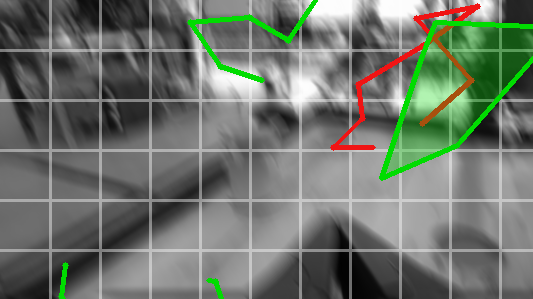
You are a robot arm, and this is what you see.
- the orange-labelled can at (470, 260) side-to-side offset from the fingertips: right by 14.2 centimetres
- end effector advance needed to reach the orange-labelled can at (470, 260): 15.7 centimetres
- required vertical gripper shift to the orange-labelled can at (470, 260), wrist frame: down by 12.1 centimetres
